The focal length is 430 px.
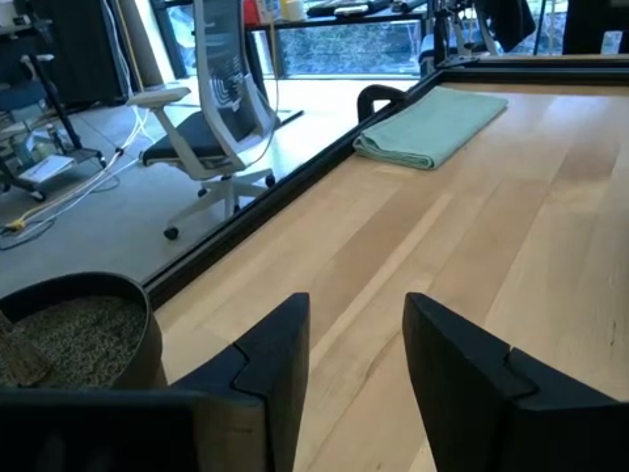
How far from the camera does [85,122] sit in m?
3.88

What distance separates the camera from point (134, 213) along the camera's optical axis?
2.31 m

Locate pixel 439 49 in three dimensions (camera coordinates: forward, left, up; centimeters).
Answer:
(199.0, -59.1, 88.1)

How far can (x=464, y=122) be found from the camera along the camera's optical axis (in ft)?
1.80

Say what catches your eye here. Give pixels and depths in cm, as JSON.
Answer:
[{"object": "teal cloth", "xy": [434, 126], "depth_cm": 54.5}]

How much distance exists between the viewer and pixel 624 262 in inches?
12.09

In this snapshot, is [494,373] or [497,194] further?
[497,194]

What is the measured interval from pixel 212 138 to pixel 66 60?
101.96 inches

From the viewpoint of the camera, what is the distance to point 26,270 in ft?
6.56

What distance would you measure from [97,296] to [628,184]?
0.46 meters

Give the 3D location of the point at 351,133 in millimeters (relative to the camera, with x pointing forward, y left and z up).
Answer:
(556, -49, 135)

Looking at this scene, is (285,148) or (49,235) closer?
(49,235)

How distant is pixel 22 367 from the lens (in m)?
0.20

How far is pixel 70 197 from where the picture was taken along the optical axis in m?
2.64

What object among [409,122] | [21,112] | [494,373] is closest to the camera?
[494,373]

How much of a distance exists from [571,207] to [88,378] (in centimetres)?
39.3

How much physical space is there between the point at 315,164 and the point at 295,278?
0.621ft

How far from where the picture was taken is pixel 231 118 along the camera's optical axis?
68.45 inches
